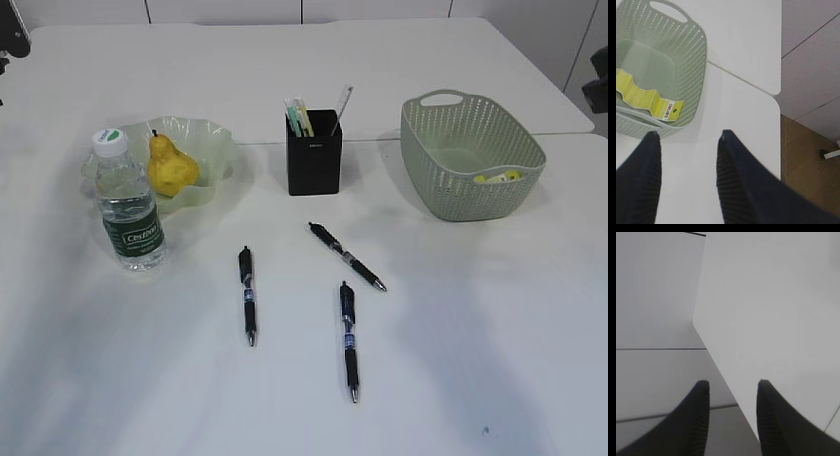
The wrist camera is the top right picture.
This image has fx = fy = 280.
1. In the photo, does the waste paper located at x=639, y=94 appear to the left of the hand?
yep
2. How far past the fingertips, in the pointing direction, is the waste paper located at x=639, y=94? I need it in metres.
0.301 metres more.
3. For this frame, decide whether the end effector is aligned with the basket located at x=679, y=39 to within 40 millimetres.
nope
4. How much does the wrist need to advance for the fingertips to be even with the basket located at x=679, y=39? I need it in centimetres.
Close to 38.4 centimetres.
